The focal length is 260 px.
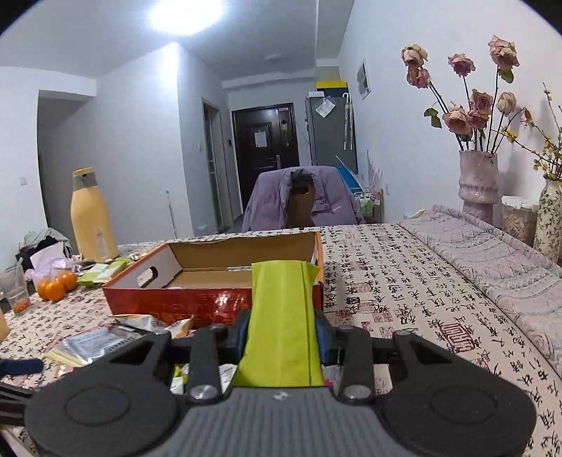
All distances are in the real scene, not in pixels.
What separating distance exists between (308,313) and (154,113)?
10.704ft

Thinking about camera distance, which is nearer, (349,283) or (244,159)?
(349,283)

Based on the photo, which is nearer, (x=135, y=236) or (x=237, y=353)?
(x=237, y=353)

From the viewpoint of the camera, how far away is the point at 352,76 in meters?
2.353

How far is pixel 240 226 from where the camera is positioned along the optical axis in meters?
4.384

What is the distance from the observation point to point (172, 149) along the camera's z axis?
2.625 m

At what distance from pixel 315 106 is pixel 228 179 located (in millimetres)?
2111

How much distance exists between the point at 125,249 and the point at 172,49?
114.31 inches

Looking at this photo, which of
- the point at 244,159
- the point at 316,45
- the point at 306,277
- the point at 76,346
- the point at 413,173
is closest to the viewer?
the point at 306,277

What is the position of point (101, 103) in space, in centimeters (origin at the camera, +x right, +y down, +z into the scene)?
(-241.2, -201.4, 242.0)

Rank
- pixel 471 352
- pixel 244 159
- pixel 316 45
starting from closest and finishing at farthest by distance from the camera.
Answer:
pixel 471 352 < pixel 316 45 < pixel 244 159

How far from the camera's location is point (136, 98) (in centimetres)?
241.2

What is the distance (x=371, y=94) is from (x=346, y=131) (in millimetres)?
1003

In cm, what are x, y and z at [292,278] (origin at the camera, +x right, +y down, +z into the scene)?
(0.6, 1.4, 15.2)

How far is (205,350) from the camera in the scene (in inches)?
3.02

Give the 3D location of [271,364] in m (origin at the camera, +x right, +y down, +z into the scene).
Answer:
(-0.004, 0.041, 0.092)

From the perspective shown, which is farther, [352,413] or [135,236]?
[135,236]

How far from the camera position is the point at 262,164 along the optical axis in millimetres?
4734

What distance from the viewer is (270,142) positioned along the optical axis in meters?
4.598

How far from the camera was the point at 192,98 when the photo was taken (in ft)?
9.315

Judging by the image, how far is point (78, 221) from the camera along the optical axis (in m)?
0.619

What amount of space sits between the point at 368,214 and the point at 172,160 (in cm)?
218.1

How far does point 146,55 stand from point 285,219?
299.0 cm
